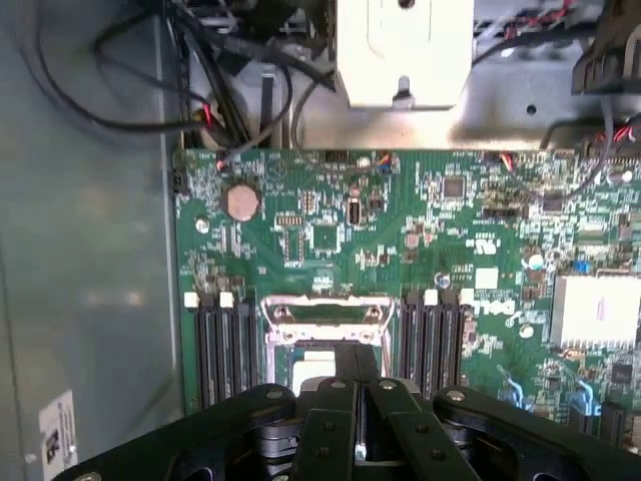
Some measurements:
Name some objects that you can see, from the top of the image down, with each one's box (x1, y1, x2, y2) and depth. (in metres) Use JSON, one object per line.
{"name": "black plastic part", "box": [572, 0, 641, 94], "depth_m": 0.153}
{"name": "black cable", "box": [167, 1, 336, 91], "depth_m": 0.174}
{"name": "black cable", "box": [472, 23, 596, 67], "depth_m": 0.193}
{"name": "black cable", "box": [221, 64, 293, 163], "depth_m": 0.203}
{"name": "black cable", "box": [507, 96, 614, 201], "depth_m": 0.204}
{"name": "green motherboard", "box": [174, 149, 641, 434], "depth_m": 0.232}
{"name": "black plastic part", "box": [171, 167, 190, 195], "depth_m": 0.221}
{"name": "silver heatsink", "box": [550, 277, 641, 348], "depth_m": 0.224}
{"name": "black memory slot", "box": [399, 295, 417, 379], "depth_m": 0.222}
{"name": "black memory slot", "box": [245, 302, 258, 387], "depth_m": 0.238}
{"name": "black memory slot", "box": [227, 303, 243, 396], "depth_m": 0.239}
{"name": "black memory slot", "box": [439, 305, 462, 389], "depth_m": 0.233}
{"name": "black memory slot", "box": [423, 306, 442, 399], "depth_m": 0.232}
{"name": "black memory slot", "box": [194, 308, 213, 409], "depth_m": 0.235}
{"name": "black memory slot", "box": [210, 308, 227, 402], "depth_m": 0.242}
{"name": "black plastic part", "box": [599, 401, 626, 447], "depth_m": 0.236}
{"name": "black plastic part", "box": [568, 406, 593, 435], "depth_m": 0.237}

